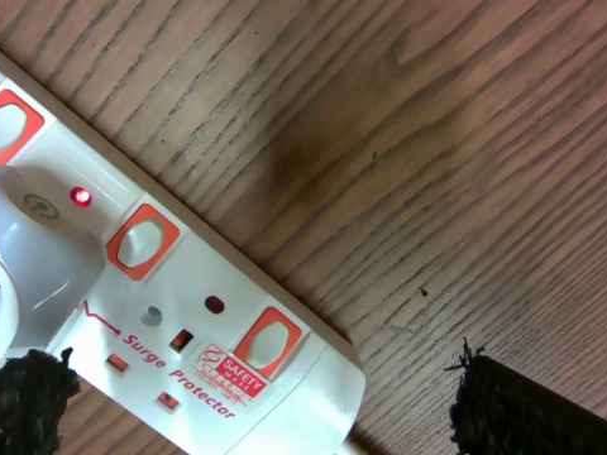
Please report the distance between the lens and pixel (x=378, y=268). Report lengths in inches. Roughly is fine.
~6 in

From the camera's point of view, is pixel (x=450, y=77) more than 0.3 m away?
No

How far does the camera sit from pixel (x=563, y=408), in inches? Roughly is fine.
~3 in

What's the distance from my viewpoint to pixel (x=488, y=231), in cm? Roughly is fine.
~16 cm

